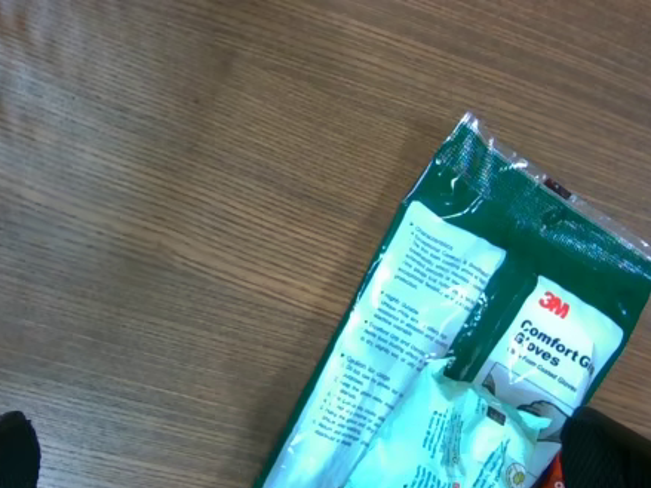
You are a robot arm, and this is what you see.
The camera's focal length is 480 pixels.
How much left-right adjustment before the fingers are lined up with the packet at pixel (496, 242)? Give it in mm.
Should be 88 mm right.
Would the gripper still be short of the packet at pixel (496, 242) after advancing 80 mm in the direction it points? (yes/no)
Yes.
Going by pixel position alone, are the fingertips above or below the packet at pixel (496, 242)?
In the shot, the fingertips are below the packet at pixel (496, 242).
